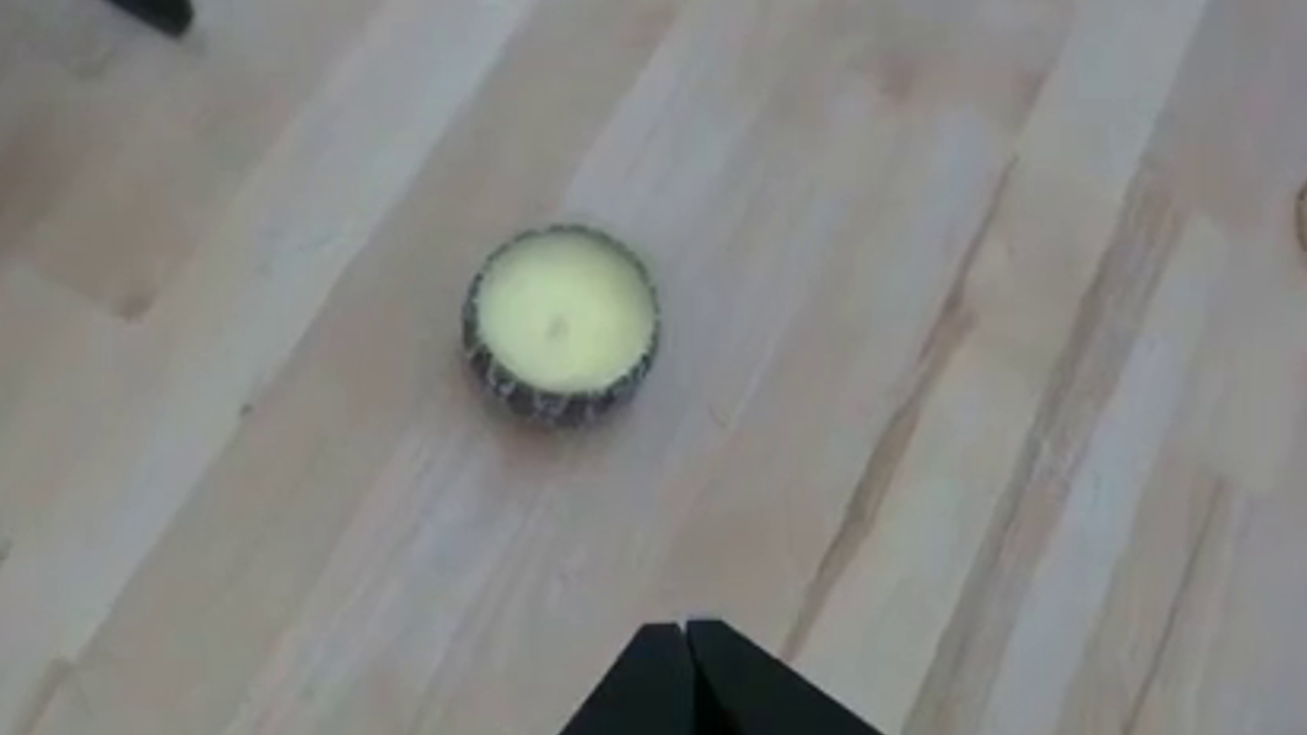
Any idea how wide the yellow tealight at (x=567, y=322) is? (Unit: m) 0.062 metres
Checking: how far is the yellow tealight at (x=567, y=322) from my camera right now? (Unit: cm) 32.5 centimetres
